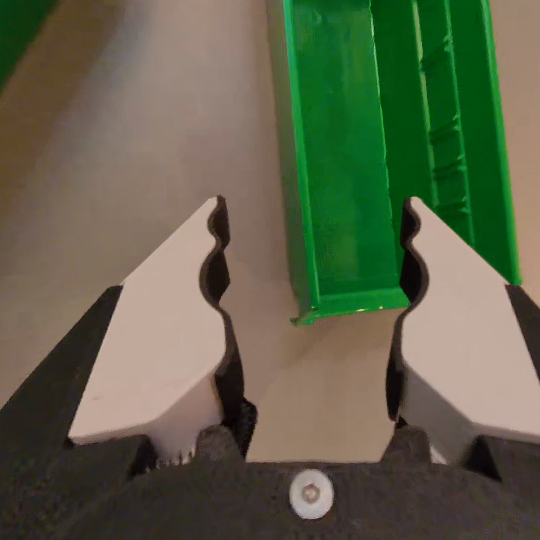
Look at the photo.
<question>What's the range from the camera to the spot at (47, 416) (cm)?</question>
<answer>7.0 centimeters.</answer>
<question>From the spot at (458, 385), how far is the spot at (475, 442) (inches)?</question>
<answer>0.4 inches.</answer>
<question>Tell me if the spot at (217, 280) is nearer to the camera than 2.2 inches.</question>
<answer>No.</answer>
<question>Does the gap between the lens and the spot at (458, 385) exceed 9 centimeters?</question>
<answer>No.</answer>
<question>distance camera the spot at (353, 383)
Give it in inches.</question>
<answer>10.3 inches.</answer>
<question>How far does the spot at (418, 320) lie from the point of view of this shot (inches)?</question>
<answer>3.1 inches.</answer>
